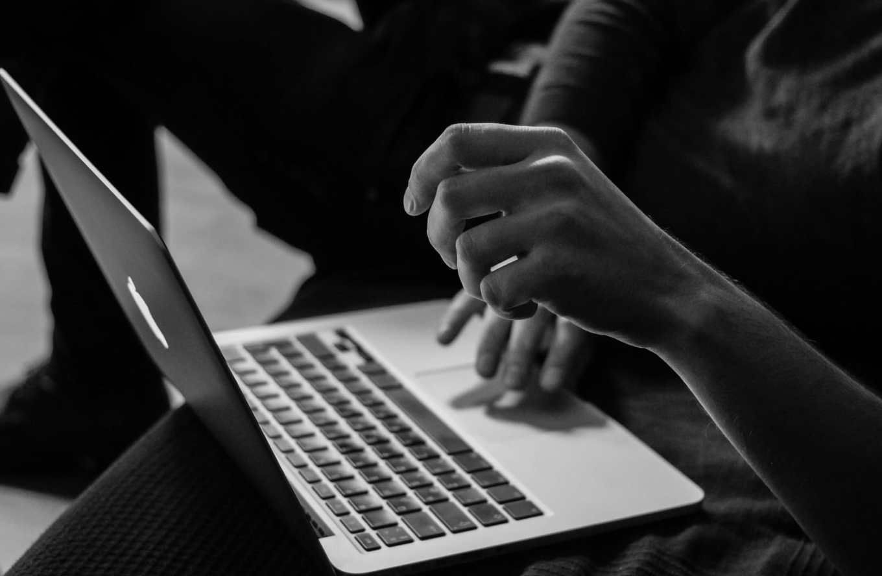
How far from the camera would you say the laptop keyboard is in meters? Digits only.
0.851
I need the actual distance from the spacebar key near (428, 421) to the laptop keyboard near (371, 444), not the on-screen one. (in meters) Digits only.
0.047
